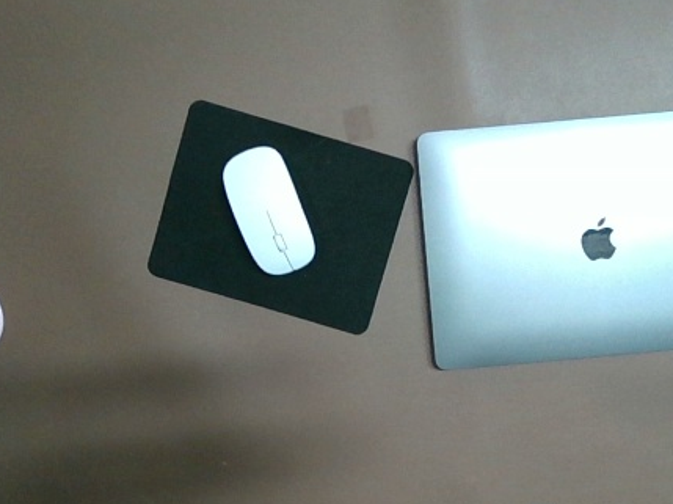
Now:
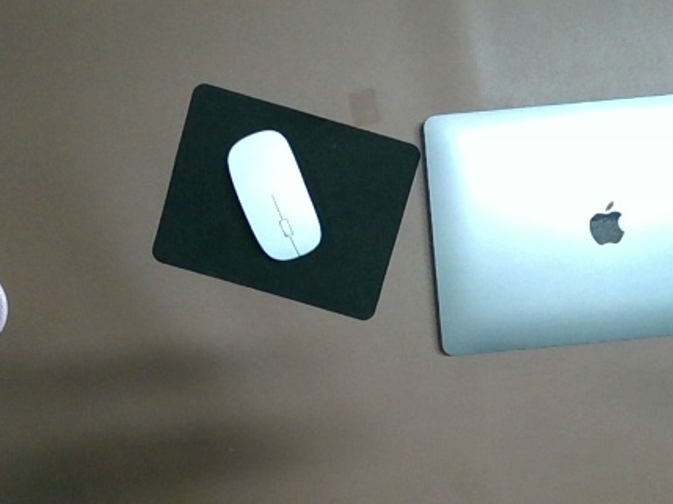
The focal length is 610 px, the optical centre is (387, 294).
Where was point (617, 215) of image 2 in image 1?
[608, 231]
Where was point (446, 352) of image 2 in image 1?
[439, 366]
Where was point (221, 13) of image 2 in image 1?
[218, 30]
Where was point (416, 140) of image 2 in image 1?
[409, 156]
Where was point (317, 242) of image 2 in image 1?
[311, 257]
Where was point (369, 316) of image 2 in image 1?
[362, 330]
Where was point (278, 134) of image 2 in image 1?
[273, 150]
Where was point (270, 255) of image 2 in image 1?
[264, 269]
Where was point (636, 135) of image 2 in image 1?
[627, 152]
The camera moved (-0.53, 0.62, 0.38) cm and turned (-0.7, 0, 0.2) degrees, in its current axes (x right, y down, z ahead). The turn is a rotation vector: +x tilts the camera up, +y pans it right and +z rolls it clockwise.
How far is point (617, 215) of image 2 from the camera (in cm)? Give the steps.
In image 1: (608, 231)
Lens distortion: small
Without the rotation = (608, 231) rotated by (0.7, 0, -0.2) degrees = (608, 223)
Parallax in x = 608 - 617 = -9 px, too small to triangulate
Depth ~ 53.1 cm
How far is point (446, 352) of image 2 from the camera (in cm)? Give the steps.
In image 1: (439, 366)
Lens distortion: small
Without the rotation = (439, 366) rotated by (0.7, 0, -0.2) degrees = (439, 358)
Parallax in x = 439 - 446 = -7 px, too small to triangulate
Depth ~ 54.6 cm
